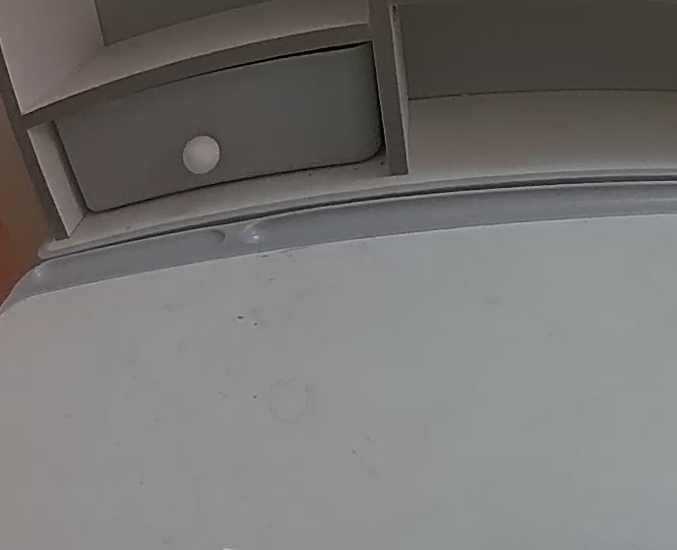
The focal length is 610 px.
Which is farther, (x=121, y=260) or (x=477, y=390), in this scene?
(x=121, y=260)

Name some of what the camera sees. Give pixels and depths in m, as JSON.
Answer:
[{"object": "grey drawer", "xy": [218, 126], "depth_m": 0.400}]

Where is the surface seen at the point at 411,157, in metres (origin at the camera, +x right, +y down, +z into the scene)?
(0.048, -0.081, 0.411)

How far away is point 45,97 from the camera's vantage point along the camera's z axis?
1.303 ft

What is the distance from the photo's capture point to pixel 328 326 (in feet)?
0.955

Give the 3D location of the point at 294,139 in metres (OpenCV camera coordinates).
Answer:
(-0.032, -0.091, 0.403)

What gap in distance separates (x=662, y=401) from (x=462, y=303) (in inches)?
4.16

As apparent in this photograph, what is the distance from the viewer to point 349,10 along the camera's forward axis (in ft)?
1.230

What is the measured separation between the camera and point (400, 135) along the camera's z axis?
0.383m

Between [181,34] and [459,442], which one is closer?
[459,442]

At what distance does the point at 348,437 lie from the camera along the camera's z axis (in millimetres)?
233

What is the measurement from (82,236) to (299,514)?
1.010 ft

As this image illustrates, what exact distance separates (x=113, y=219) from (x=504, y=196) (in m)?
0.280

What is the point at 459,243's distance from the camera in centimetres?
32.4

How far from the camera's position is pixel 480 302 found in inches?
11.09

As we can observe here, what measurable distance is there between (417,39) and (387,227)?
8.43 inches

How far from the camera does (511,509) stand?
191mm
